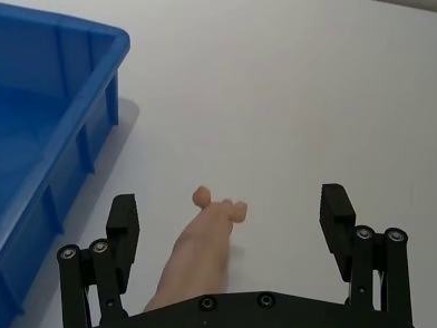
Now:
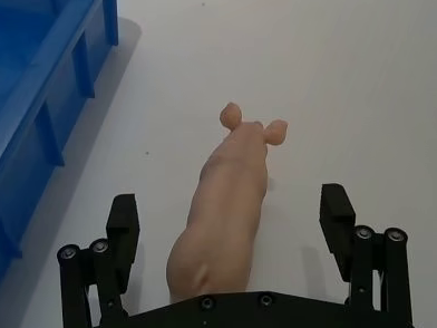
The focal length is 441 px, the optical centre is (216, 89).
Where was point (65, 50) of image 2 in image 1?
[66, 143]
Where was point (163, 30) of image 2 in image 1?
[159, 110]
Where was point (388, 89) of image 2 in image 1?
[358, 165]
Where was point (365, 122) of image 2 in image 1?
hidden
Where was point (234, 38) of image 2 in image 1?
[221, 117]
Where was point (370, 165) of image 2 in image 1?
hidden
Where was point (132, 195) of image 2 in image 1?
on the gripper
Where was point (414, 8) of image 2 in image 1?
[389, 86]
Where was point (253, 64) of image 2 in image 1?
[236, 141]
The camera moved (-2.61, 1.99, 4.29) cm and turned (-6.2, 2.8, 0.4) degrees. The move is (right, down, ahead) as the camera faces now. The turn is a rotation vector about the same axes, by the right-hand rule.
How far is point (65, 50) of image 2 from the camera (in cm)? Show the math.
In image 1: (66, 143)
Lens distortion: small
Corrected for the turn = (66, 143) rotated by (6.2, -2.8, -0.4) degrees = (43, 97)
Parallax in y = 97 − 50 = 47 px
Pixels from centre = 97 − 89 = 8 px
Depth = (focal length × move down − pixels from centre × move ahead) / parallax = (441 × 1.99 − 8 × 4.29) / 47 = (877.59 − 34.32) / 47 = 843.27 / 47 = 17.9 cm
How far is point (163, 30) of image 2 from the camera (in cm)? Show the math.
In image 1: (159, 110)
Lens distortion: small
Corrected for the turn = (159, 110) rotated by (6.2, -2.8, -0.4) degrees = (137, 63)
Parallax in y = 63 − 30 = 33 px
Pixels from centre = 63 − 89 = -26 px
Depth = (focal length × move down − pixels from centre × move ahead) / parallax = (441 × 1.99 − (-26) × 4.29) / 33 = (877.59 − (-111.54)) / 33 = 989.13 / 33 = 30.0 cm
